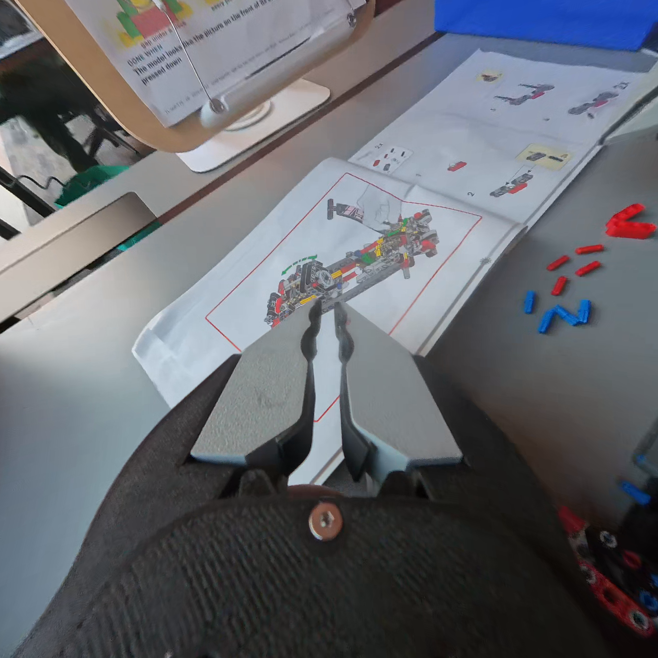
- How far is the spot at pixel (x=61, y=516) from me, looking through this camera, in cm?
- around 18 cm
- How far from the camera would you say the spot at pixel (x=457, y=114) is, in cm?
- around 30 cm
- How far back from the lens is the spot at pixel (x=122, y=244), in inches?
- around 13 in
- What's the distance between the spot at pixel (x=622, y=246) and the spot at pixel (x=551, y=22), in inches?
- around 13 in
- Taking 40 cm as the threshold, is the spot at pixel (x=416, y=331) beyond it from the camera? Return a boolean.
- false
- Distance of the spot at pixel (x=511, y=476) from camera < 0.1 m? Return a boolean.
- true
